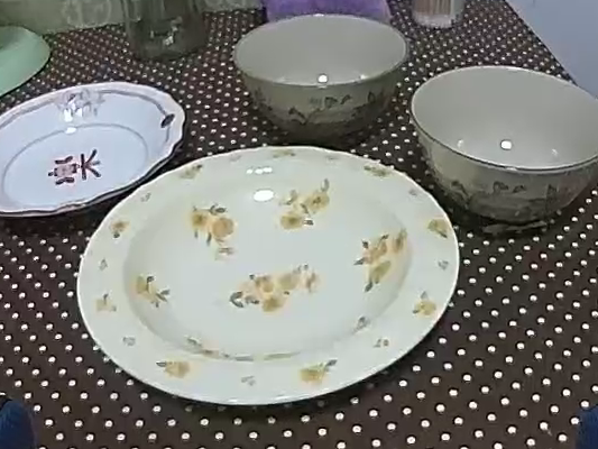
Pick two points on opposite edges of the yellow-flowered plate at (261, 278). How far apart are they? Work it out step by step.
Physical span: about 19.9 cm
Opposite edges: (79, 276), (457, 276)
Span in pixels = 457 - 79 = 378 px
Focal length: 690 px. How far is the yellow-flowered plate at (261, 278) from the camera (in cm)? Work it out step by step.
Distance = focal length * physical span / span in pixels = 690 * 19.9 / 378 = 36.3 cm
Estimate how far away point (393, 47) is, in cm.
49.3
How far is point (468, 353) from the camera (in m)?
0.34
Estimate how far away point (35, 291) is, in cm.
39.7
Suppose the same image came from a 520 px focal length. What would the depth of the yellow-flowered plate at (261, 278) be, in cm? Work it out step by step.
Distance = focal length * physical span / span in pixels = 520 * 19.9 / 378 = 27.4 cm
